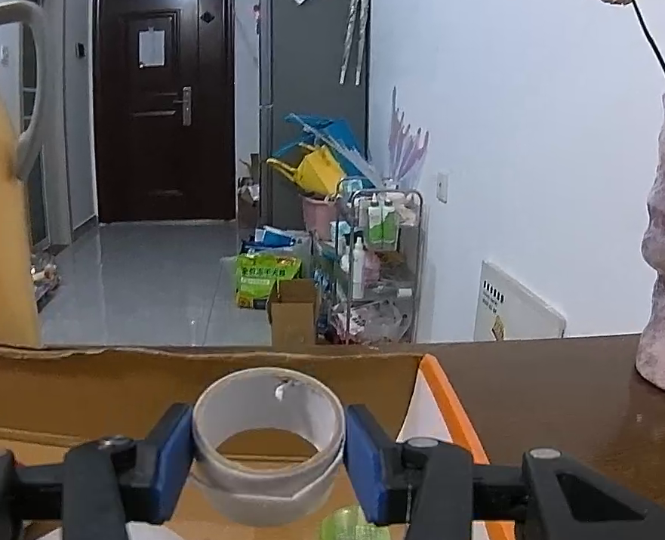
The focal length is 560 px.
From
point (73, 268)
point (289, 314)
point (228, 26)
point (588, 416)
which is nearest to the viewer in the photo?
point (588, 416)

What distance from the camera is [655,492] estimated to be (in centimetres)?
28.2

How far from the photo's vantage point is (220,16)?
4.12 meters

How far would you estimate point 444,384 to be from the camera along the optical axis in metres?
0.26

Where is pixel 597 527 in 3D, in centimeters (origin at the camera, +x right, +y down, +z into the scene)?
(3.7, 3.4, 6.5)

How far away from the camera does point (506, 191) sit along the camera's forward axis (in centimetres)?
130.3

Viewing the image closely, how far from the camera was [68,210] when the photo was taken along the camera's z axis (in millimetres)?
3719

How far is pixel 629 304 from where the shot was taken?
828 mm

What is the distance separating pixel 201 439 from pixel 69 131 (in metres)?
4.26

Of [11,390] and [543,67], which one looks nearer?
[11,390]

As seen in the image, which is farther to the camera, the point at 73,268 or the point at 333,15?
the point at 73,268

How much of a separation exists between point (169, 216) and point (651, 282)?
13.653 ft

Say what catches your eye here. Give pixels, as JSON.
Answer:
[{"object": "tape roll", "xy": [266, 441]}]

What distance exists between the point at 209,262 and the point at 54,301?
41.77 inches

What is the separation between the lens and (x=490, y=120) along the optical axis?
1.38 metres

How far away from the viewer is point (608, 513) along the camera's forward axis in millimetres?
75

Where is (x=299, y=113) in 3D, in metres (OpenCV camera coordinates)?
(-0.160, -0.797, 2.798)

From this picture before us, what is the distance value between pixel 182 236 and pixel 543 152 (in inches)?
135.48
